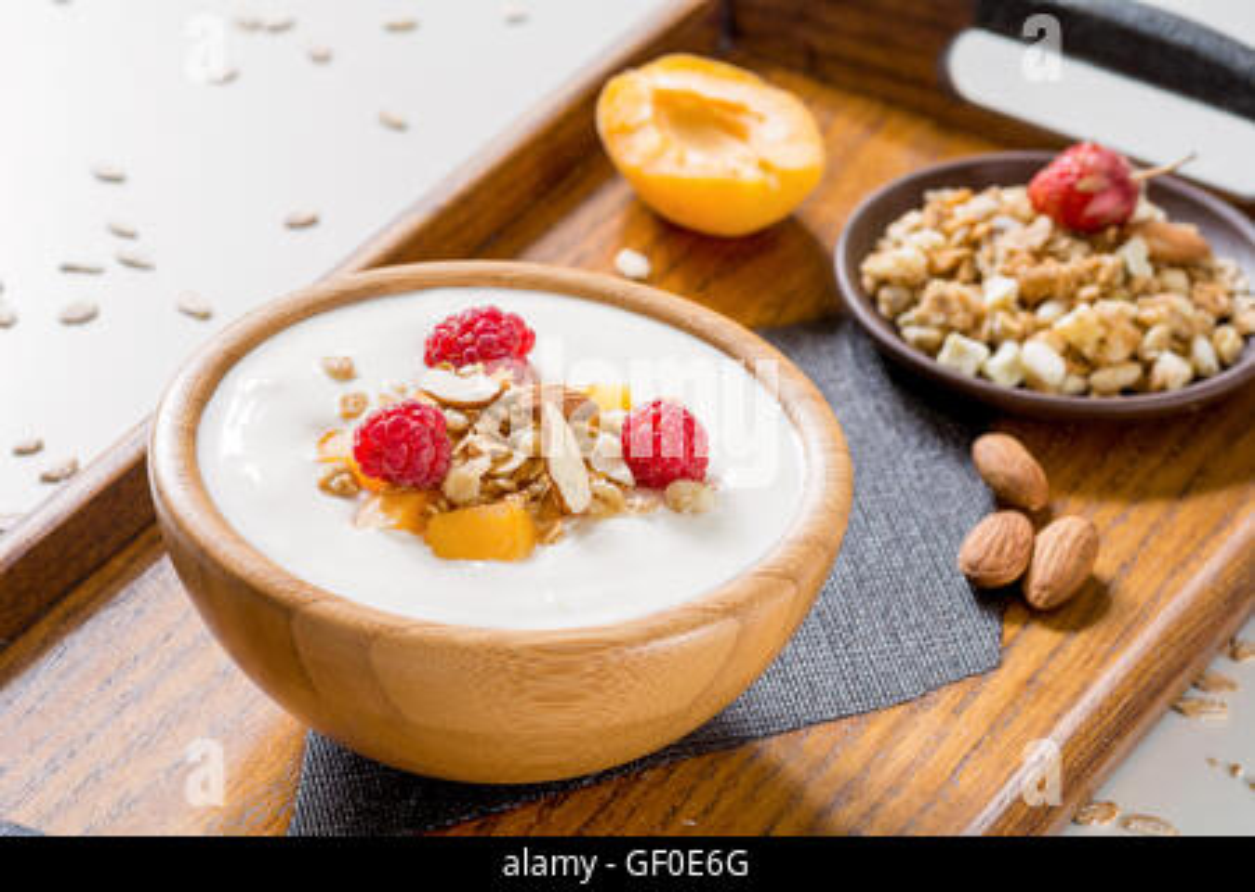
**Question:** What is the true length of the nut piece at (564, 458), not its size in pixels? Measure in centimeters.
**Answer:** about 2.1 cm

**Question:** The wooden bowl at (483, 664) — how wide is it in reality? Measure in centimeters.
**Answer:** about 11.3 cm

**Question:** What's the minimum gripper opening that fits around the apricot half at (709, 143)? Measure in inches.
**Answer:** about 1.7 in

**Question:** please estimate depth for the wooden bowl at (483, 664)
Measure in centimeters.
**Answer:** about 44.8 cm

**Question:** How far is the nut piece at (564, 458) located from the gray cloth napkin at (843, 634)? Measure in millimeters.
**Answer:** about 89 mm

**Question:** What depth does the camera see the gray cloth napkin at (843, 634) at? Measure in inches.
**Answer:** about 21.1 in

